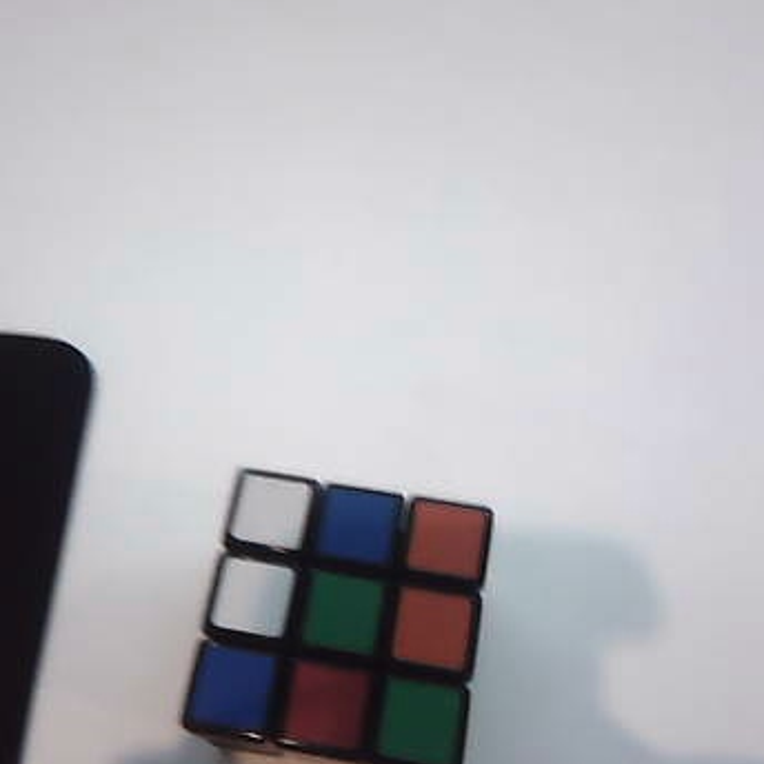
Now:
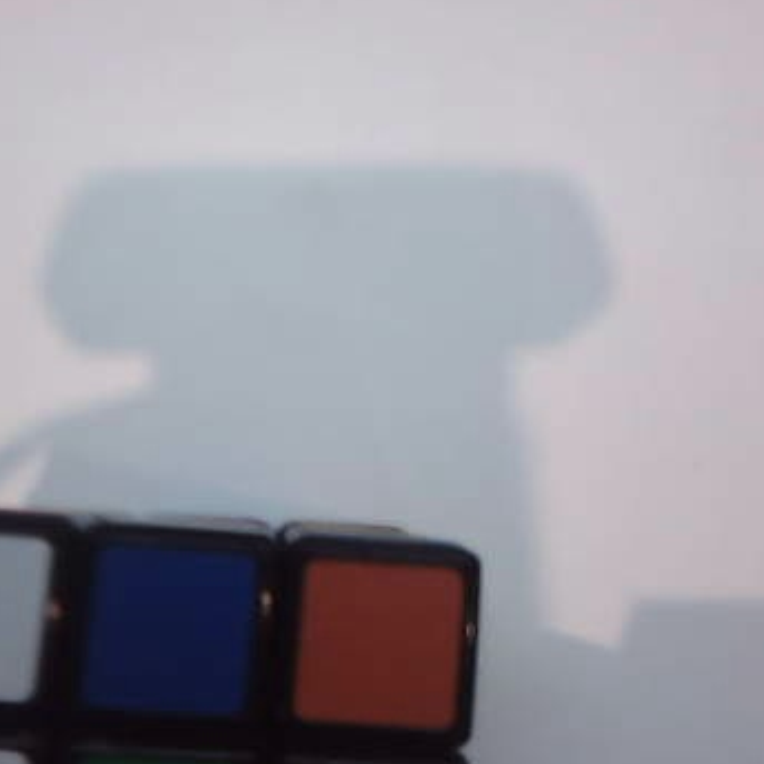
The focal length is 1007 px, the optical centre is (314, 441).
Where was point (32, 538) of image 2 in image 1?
[303, 485]
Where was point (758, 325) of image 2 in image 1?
[679, 469]
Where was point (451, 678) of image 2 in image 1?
[477, 558]
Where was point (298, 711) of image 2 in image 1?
[408, 564]
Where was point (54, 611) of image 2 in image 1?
[309, 514]
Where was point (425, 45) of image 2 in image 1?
[498, 312]
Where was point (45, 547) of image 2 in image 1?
[308, 489]
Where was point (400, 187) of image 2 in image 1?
[480, 382]
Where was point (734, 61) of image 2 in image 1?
[669, 330]
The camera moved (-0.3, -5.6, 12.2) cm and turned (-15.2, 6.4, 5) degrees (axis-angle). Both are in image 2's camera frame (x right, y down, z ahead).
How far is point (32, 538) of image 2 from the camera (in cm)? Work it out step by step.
In image 1: (303, 485)
Lens distortion: small
With the camera's turn undone = (303, 485) rotated by (15.2, -6.4, -5) degrees = (180, 219)
Parallax in y = 219 − 538 = -319 px
Pixels from centre = 219 − 441 = -222 px
Depth = (focal length × move down − pixels from centre × move ahead) ÷ parallax = (1007 × (-5.6) − (-222) × 12.2) ÷ (-319) = (-5639.2 − (-2708.4)) ÷ (-319) = -2930.8 ÷ (-319) = 9.2 cm
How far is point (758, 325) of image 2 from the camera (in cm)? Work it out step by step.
In image 1: (679, 469)
Lens distortion: small
With the camera's turn undone = (679, 469) rotated by (15.2, -6.4, -5) degrees = (555, 173)
Parallax in x = 555 − 758 = -203 px
Pixels from centre = 555 − 314 = 241 px
Depth = (focal length × move right − pixels from centre × move ahead) ÷ parallax = (1007 × (-0.3) − 241 × 12.2) ÷ (-203) = (-302.1 − 2940.2) ÷ (-203) = -3242.3 ÷ (-203) = 16.0 cm
